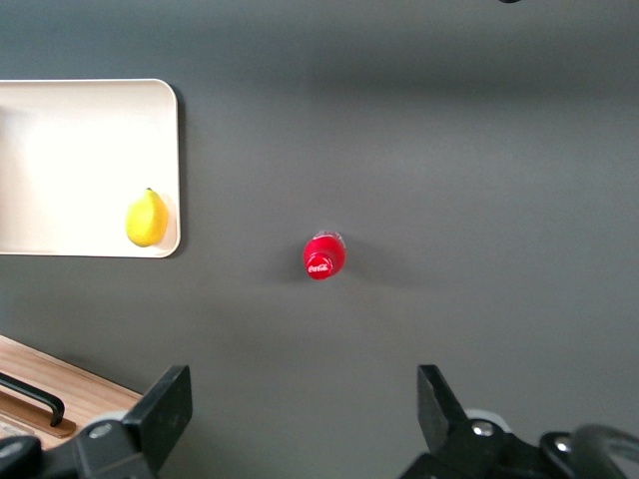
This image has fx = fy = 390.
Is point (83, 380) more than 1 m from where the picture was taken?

no

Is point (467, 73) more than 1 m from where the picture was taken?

no

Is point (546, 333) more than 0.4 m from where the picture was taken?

yes

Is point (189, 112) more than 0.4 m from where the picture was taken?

yes

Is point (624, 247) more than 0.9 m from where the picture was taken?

no

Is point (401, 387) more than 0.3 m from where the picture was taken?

yes

